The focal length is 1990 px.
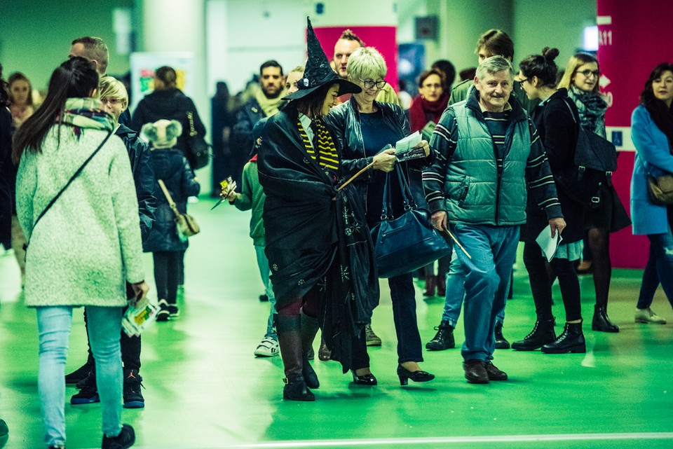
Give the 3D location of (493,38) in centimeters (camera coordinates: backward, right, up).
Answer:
(-1323, 104, 124)

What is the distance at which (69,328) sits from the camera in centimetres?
841

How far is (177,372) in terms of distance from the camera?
470 inches

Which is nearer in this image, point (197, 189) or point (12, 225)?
point (197, 189)

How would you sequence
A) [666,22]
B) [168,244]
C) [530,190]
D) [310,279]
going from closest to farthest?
[310,279]
[530,190]
[168,244]
[666,22]

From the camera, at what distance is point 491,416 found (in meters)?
9.85

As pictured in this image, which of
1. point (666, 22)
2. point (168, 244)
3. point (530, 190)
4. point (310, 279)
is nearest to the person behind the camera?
point (310, 279)

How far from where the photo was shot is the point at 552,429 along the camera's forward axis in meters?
9.42

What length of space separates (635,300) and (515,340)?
2966 mm

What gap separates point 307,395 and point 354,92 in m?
1.64

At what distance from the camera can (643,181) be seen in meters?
14.3

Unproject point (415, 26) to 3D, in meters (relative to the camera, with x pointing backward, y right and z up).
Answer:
(-35.68, 1.42, 3.55)

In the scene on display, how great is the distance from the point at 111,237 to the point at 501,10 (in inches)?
937

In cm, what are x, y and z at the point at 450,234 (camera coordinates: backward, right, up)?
(-1111, 64, -5)

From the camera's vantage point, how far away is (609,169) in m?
13.2

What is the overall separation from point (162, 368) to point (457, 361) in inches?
71.5

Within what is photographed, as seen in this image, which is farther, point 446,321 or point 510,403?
point 446,321

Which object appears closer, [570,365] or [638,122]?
[570,365]

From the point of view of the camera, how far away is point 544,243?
11951 millimetres

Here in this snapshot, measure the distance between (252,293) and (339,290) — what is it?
7015 millimetres

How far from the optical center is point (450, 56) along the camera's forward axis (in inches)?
1262

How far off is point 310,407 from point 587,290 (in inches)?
283

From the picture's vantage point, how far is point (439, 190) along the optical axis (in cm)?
1111
